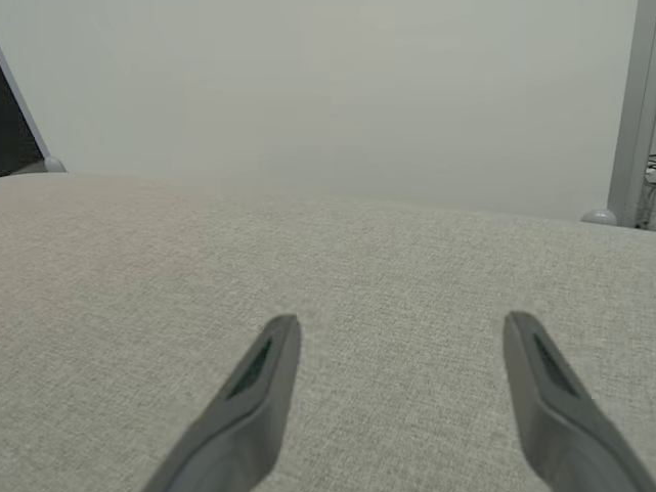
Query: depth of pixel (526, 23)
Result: 19.6in
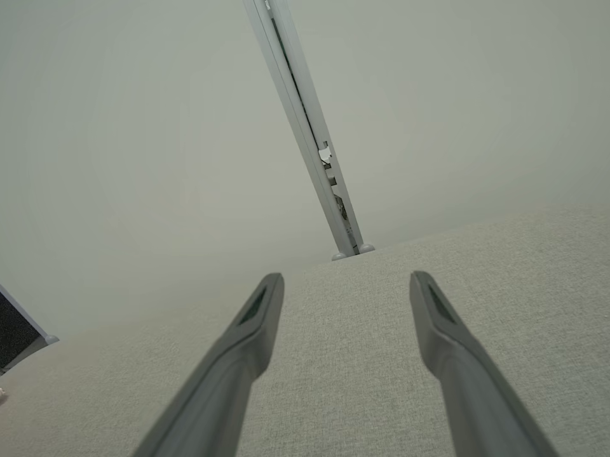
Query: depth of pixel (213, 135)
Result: 27.9in
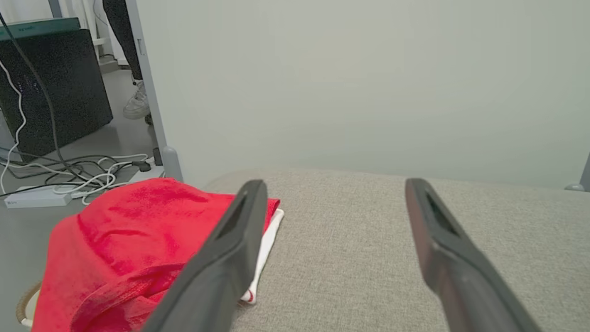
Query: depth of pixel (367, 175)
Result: 19.4in
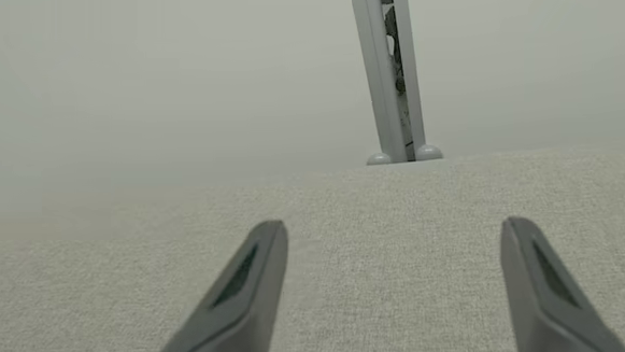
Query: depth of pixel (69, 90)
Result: 32.3in
